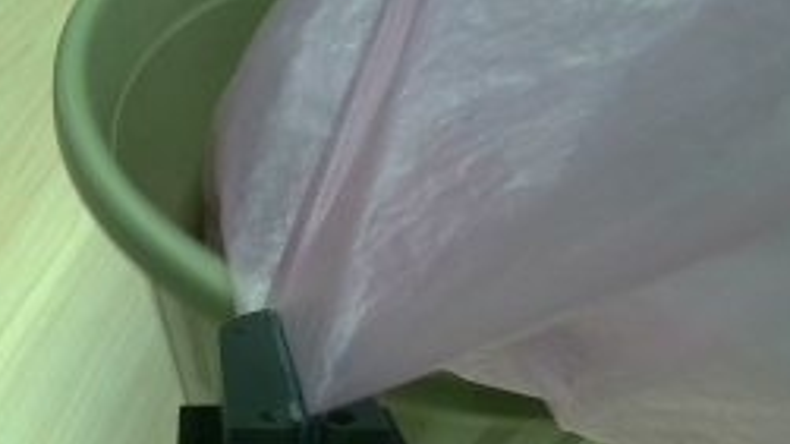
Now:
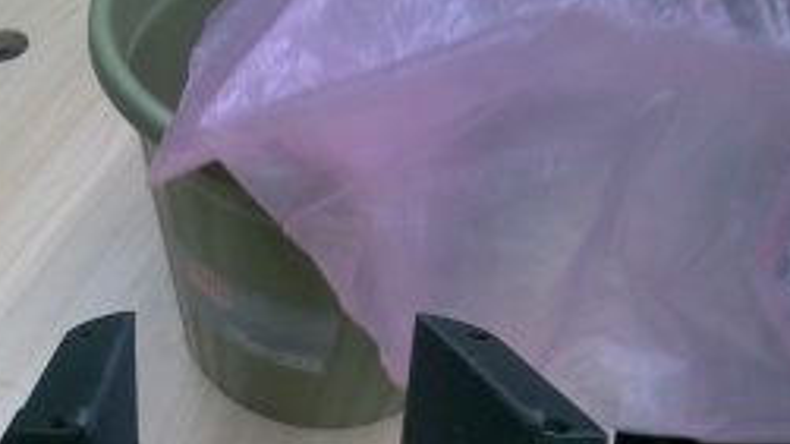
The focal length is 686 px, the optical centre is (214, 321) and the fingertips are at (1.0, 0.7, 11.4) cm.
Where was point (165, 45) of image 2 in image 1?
[161, 93]
